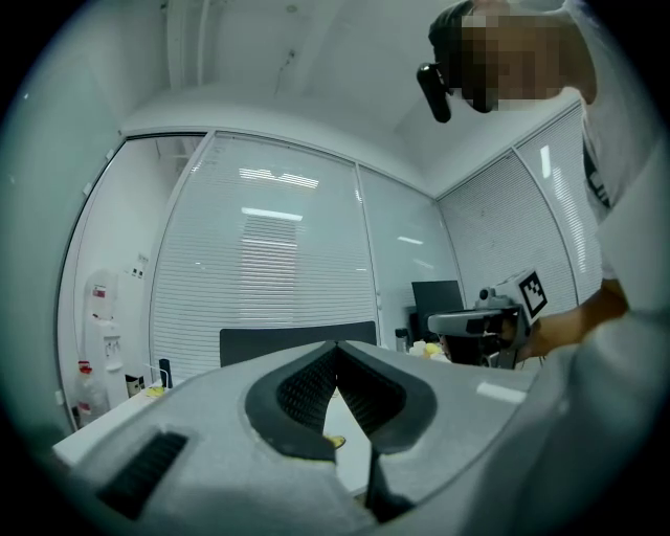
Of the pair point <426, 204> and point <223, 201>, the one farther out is point <426, 204>.
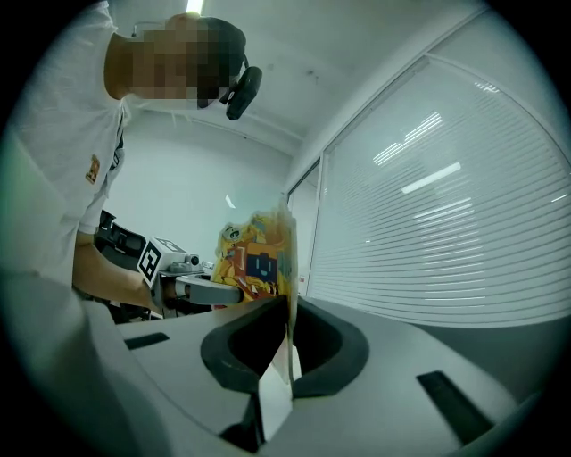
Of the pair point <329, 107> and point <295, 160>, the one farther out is point <295, 160>.
